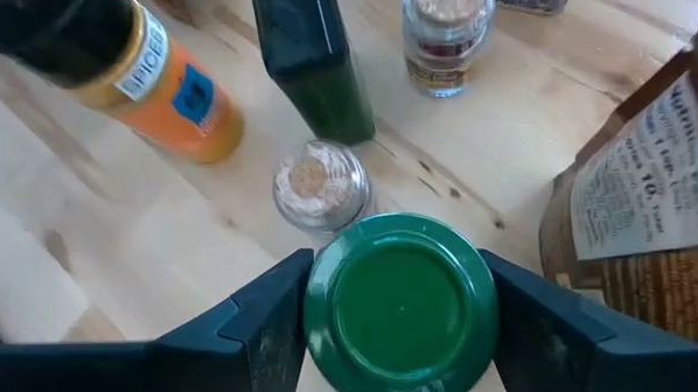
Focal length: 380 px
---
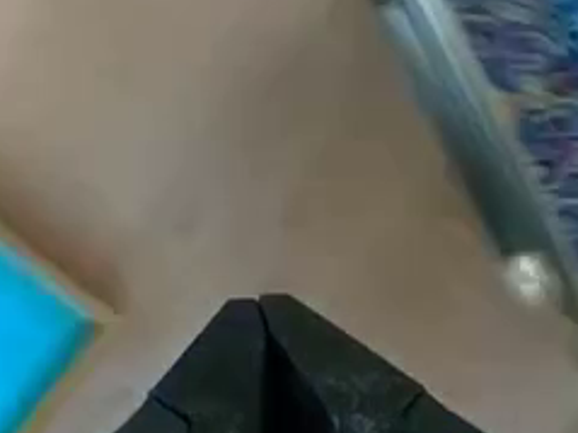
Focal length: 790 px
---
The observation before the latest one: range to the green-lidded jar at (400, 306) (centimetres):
8.3
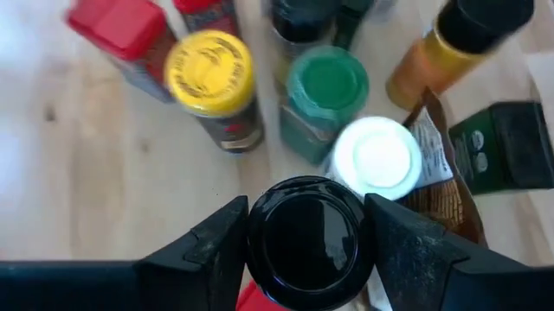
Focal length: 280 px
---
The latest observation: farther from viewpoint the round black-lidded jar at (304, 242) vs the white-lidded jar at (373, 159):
white-lidded jar
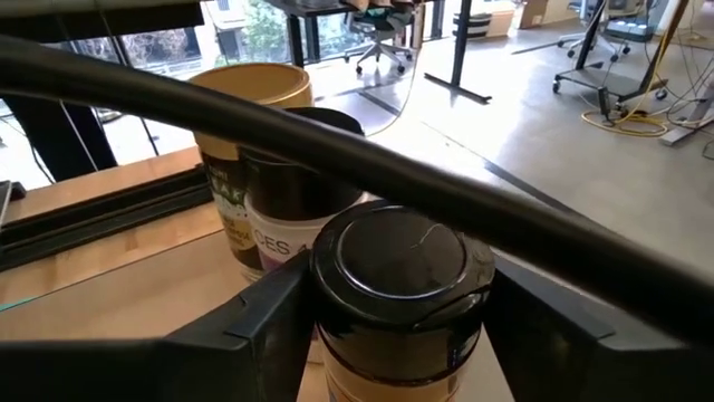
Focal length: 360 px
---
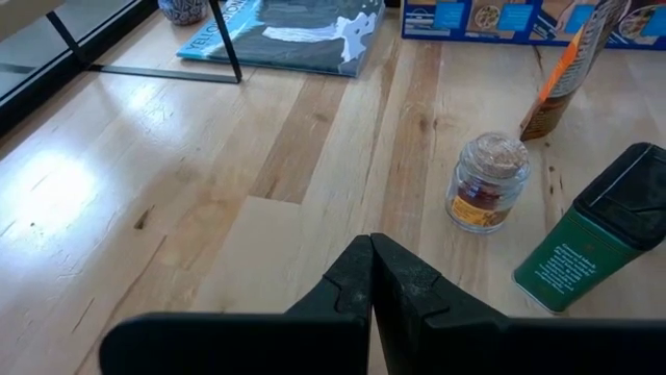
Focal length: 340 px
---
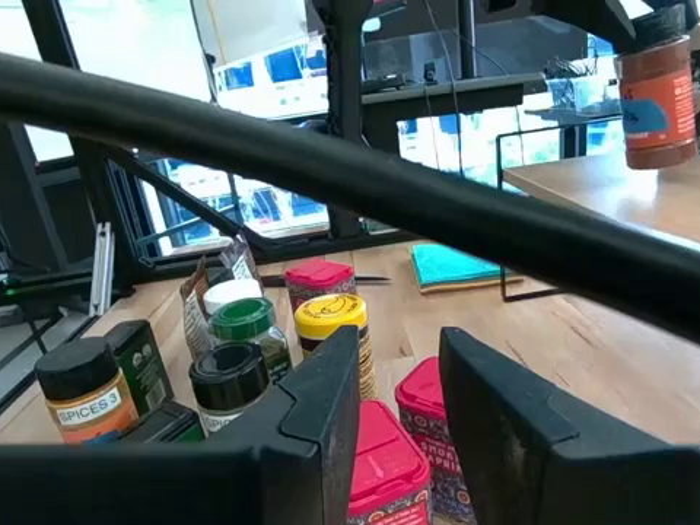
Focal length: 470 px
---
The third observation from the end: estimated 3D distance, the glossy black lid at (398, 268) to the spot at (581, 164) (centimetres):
230.5
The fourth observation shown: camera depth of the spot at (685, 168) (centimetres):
197.4
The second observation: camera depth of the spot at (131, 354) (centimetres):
14.4
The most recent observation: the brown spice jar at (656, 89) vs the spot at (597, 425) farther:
brown spice jar at (656, 89)
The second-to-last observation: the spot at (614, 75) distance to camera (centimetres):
32.0
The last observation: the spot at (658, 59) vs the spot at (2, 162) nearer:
spot at (658, 59)
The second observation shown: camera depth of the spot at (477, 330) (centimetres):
14.0
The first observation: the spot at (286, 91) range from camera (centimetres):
14.6
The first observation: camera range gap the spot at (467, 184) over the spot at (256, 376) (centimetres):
13.1
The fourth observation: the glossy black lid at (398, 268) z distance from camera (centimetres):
8.5
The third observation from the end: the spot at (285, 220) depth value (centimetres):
11.9
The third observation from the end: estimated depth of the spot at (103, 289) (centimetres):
21.0
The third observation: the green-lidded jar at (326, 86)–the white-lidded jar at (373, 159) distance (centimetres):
4.7
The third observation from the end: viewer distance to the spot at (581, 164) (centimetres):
202.4
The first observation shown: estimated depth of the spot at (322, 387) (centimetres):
18.6
